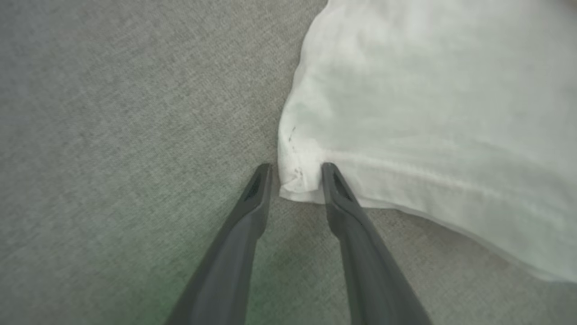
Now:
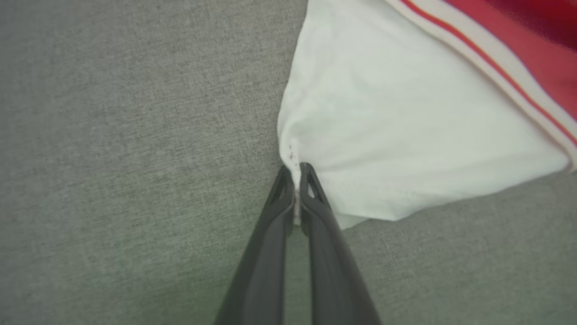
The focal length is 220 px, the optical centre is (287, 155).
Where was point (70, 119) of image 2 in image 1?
out of view
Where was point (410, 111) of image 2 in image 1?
out of view
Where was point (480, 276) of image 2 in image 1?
out of view
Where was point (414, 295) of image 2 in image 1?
out of view
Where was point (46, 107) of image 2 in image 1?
out of view
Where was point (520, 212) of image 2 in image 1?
out of view
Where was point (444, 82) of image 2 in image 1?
out of view
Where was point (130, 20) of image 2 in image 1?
out of view
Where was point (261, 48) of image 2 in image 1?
out of view
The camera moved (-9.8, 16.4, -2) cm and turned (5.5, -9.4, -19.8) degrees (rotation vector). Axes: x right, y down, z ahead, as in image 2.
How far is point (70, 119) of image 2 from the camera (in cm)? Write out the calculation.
Match in image 1: out of view, so can't triangulate
Estimated depth: about 10.0 cm
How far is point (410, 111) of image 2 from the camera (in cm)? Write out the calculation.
Match in image 1: out of view, so can't triangulate
Estimated depth: about 9.9 cm
